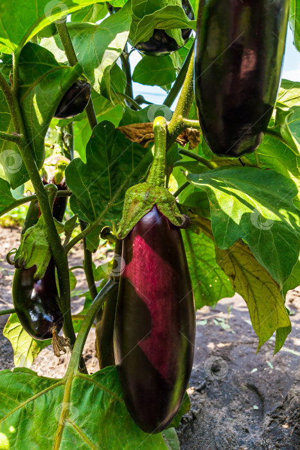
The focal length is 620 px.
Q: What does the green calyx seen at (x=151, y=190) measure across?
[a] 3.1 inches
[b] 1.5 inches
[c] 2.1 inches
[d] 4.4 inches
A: [c]
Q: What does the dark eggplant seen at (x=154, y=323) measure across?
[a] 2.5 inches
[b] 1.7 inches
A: [a]
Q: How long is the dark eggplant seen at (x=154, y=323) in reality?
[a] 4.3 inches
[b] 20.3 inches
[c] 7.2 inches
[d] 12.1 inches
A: [c]
